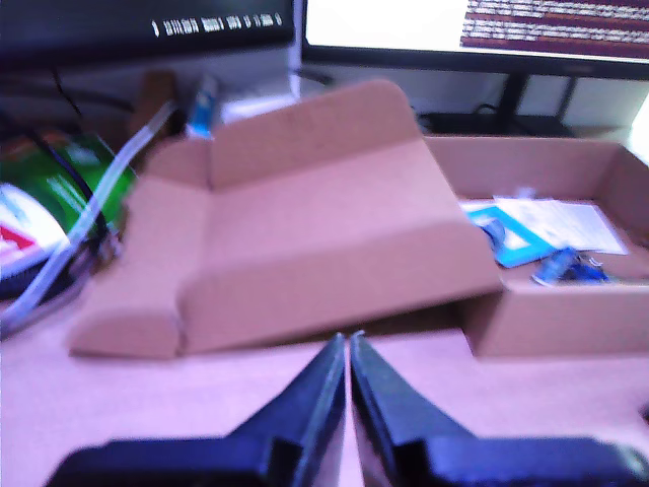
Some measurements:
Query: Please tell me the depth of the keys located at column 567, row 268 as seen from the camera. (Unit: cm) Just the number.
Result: 37.7
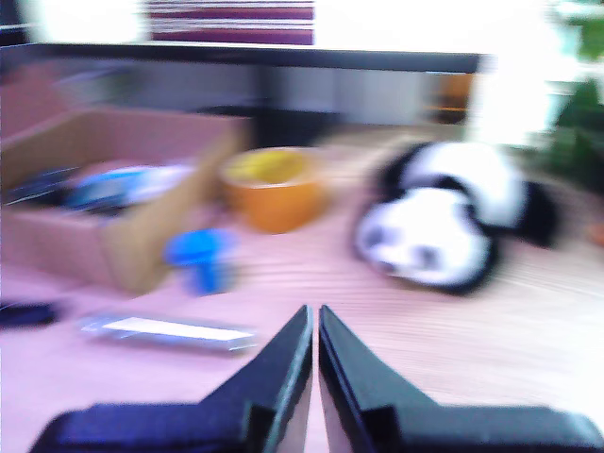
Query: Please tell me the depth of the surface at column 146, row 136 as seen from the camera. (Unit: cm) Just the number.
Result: 49.0
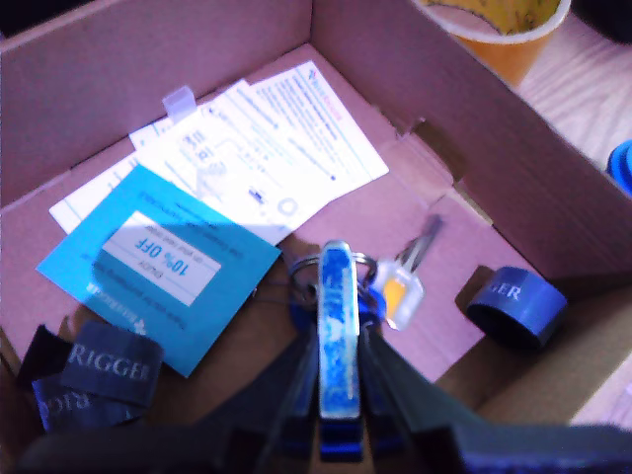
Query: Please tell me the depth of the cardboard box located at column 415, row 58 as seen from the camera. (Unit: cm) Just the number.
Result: 18.9
